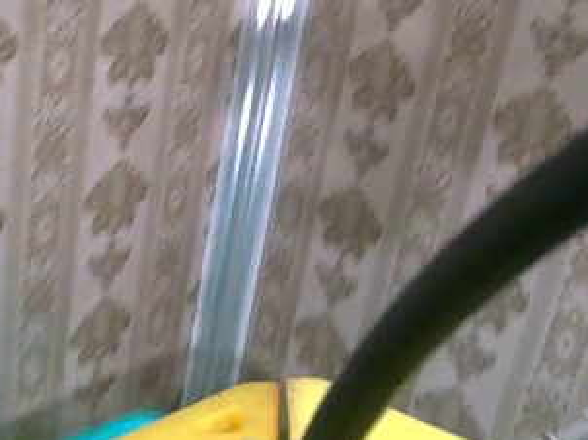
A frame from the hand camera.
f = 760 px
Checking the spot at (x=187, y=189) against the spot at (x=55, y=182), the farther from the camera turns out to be the spot at (x=187, y=189).
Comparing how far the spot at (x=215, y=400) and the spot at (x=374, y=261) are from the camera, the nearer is the spot at (x=215, y=400).
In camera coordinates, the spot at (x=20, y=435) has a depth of 67.8 cm.
